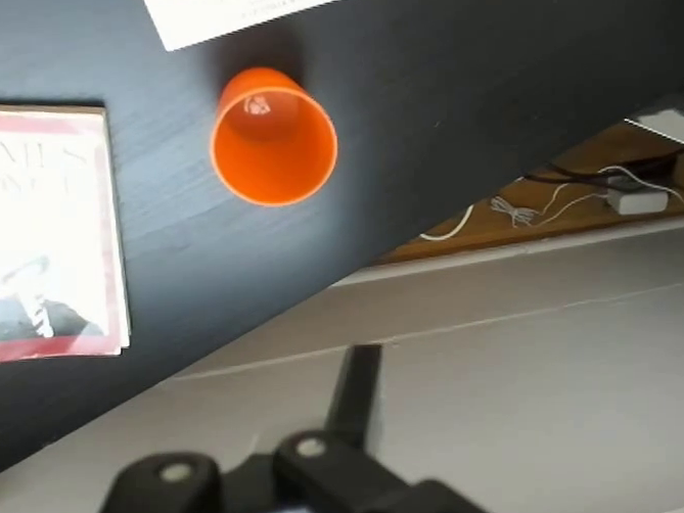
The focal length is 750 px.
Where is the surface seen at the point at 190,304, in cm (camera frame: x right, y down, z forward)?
(-11.8, 3.9, 61.7)

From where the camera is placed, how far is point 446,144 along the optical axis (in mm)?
590

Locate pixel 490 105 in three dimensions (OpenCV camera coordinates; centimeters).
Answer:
(11.6, -11.7, 58.0)

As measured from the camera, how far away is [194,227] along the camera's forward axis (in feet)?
1.926

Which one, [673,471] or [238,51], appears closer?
[238,51]

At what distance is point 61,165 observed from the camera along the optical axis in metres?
0.531

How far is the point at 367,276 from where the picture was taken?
110.5 cm

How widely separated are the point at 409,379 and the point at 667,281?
44.0 cm

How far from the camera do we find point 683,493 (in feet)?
2.527

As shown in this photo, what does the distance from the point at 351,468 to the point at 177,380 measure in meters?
0.875

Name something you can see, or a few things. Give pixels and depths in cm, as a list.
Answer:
- table [488,56]: 56.1 cm

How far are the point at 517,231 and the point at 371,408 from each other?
1045 millimetres

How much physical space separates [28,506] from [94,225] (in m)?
0.407

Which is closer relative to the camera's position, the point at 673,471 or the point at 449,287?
the point at 673,471

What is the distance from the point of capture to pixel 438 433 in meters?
0.855

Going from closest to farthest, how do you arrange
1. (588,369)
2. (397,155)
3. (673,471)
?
(397,155) → (673,471) → (588,369)

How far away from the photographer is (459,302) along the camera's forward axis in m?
1.045

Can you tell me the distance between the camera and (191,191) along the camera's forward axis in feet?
1.882
